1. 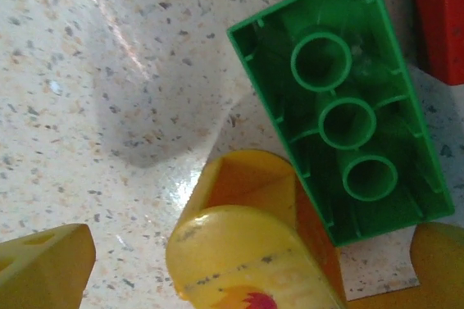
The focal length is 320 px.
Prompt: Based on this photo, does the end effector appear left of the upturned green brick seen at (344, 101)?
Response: Yes.

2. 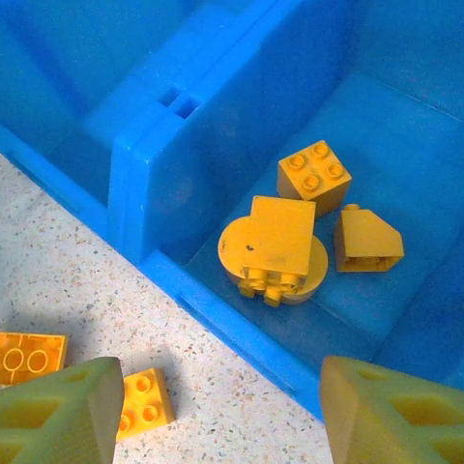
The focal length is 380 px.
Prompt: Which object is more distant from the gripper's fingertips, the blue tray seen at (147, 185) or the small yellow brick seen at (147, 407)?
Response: small yellow brick

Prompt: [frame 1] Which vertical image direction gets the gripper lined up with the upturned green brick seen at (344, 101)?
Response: up

